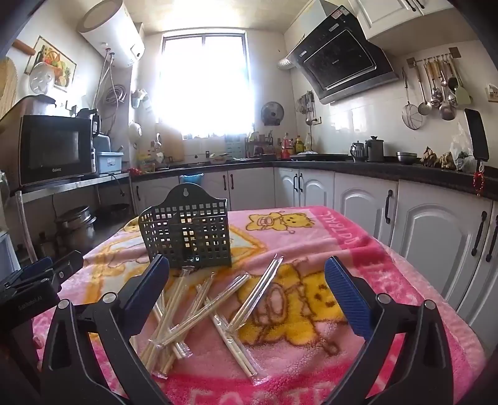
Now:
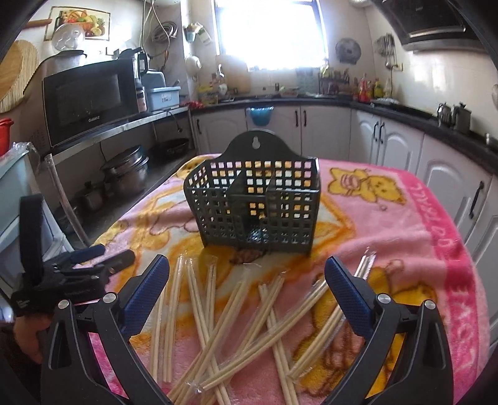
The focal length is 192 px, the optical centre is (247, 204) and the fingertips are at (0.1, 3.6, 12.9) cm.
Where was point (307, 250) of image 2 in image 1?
[229, 262]
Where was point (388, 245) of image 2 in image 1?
[295, 250]
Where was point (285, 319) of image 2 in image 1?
[217, 297]
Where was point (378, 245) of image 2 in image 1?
[285, 251]
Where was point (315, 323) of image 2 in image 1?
[240, 301]
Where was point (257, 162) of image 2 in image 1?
[187, 206]
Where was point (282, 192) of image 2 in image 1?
[204, 218]
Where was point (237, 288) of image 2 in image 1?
[180, 286]
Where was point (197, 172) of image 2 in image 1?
[146, 214]
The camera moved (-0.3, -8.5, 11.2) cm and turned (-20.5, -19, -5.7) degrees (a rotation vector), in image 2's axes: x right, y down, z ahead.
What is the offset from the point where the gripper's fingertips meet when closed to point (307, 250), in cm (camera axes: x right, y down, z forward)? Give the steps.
Match in image 1: (229, 262)
Lens distortion: small
Corrected for the turn = (229, 262) rotated by (20.5, 19, 5.7) degrees = (291, 193)
Disparity in y = 193 − 250 = -57 px
Pixels from centre = 193 − 204 = -11 px
Depth = (focal length × move down − pixels from centre × move ahead) ÷ disparity = (192 × (-8.5) − (-11) × 11.2) ÷ (-57) = (-1632 − (-123.2)) ÷ (-57) = -1508.8 ÷ (-57) = 26.5 cm
Right of the camera ≈ 8.8 cm
Down from the camera ≈ 6.7 cm
From the fingertips = (right, down, depth) − fingertips = (8.8, 6.7, 26.5) − (0.1, 3.6, 12.9) = (8.7, 3.1, 13.6) cm
If I closed now, would that point be between the fingertips? no
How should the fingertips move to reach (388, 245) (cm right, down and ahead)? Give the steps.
Match in image 1: (295, 250)
Lens distortion: too large to triangulate
Depth ≈ 23.5 cm
Right of the camera ≈ 22.3 cm
Down from the camera ≈ 6.4 cm
From the fingertips = (right, down, depth) − fingertips = (22.3, 6.4, 23.5) − (0.1, 3.6, 12.9) = (22.2, 2.8, 10.6) cm
If I closed now, would that point be between the fingertips? no
